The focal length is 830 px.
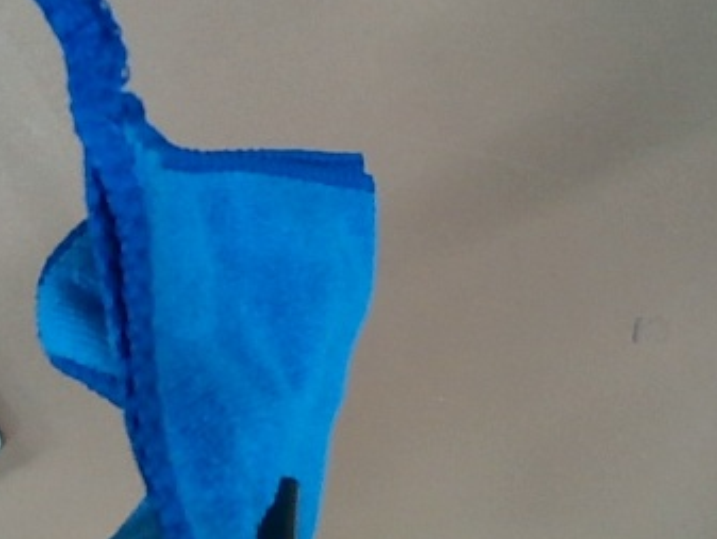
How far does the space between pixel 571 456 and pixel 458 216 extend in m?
0.211

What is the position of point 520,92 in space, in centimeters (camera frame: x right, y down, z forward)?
(10.4, -11.5, 54.1)

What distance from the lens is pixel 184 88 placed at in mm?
521

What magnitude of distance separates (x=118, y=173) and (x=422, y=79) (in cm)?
44.6

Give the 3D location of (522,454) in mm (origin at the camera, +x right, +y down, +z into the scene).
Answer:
(121, 138, 631)

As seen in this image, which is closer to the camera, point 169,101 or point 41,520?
point 169,101

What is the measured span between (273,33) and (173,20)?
0.063 metres

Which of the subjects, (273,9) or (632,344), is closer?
(273,9)

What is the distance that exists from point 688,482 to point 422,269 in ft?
0.899

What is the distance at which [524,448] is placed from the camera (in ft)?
2.067

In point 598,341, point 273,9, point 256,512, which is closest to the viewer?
point 256,512

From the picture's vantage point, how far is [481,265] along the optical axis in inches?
22.75

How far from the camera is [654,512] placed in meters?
0.658

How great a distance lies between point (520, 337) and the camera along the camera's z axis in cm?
59.9

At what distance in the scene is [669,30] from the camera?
535 mm

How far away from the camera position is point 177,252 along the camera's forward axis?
12.2cm

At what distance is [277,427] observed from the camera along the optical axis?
0.147 meters

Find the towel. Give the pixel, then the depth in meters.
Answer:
(228, 344), 0.136 meters
